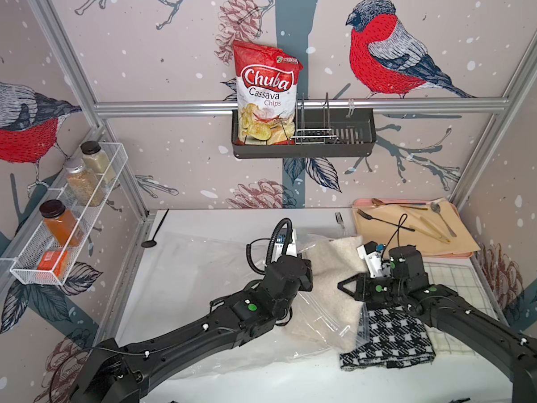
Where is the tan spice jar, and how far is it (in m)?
(84, 186), 0.766 m
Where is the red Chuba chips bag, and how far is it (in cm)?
(266, 76), 79.5 cm
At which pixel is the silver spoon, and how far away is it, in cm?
(436, 207), 121.8 cm
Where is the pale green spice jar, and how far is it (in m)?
(94, 157), 0.819 m
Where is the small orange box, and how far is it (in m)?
(52, 260), 0.684 m
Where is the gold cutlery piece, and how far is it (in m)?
(427, 223), 1.185 m
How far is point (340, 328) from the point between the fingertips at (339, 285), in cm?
12.9
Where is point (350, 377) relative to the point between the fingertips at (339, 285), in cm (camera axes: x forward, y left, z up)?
-0.3, -2.7, -23.9
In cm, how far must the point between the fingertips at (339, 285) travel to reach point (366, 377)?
24.7
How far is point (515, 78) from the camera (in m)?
0.899
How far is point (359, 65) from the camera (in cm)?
91.2
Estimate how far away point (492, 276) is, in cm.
106.6
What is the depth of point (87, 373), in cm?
44.0
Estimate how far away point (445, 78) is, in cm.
92.9
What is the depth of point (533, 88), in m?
0.887
